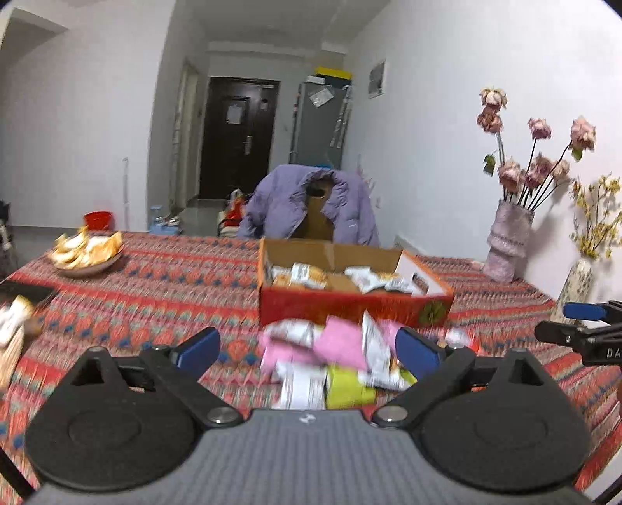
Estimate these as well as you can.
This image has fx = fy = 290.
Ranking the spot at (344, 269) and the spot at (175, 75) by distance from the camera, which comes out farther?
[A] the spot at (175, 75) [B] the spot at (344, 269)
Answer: [A] the spot at (175, 75)
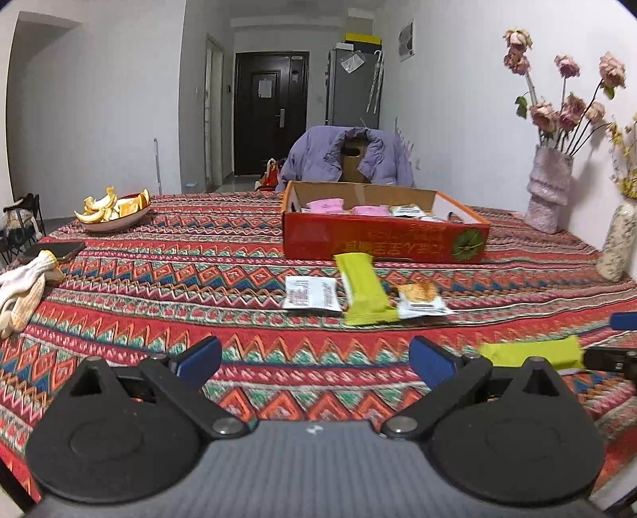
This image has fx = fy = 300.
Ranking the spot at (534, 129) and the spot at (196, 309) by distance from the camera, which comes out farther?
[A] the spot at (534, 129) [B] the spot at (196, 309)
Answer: [A] the spot at (534, 129)
